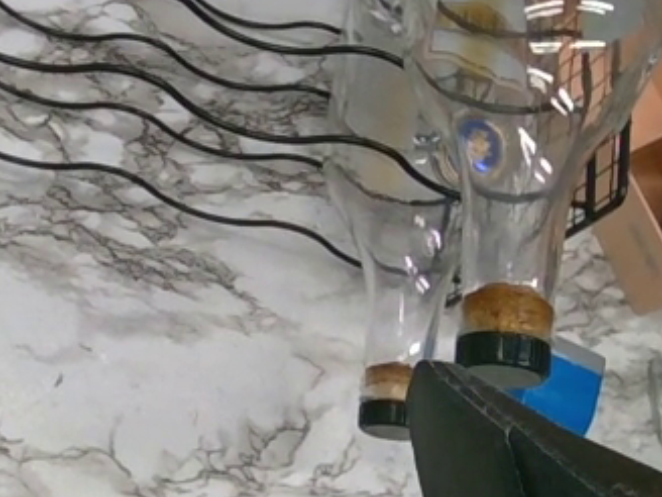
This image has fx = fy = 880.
How far do you reckon the surface at [315, 334] is from the surface at [350, 378]?
[A] 0.060 m
[B] 0.013 m
[C] 0.129 m
[D] 0.027 m
[D] 0.027 m
Can you measure the surface at [416, 344] to the surface at [325, 9]?
[A] 0.327 m
[B] 0.219 m
[B] 0.219 m
What distance is the surface at [315, 334] from the camera at?
[A] 0.436 m
[B] 1.272 m
[C] 0.744 m
[A] 0.436 m
Let me know the depth of the surface at [416, 344].
[A] 0.214 m
[B] 0.371 m
[B] 0.371 m
Less than 0.9 m between the lens and the surface at [350, 378]?
[A] Yes
[B] No
[A] Yes
How far away from the viewer does the surface at [29, 35] sit?
[A] 0.059 m
[B] 0.114 m
[C] 0.430 m
[D] 0.221 m
[C] 0.430 m
Which is nearest the camera out of the surface at [325, 9] and the surface at [501, 31]?
[A] the surface at [501, 31]
[B] the surface at [325, 9]
[A] the surface at [501, 31]
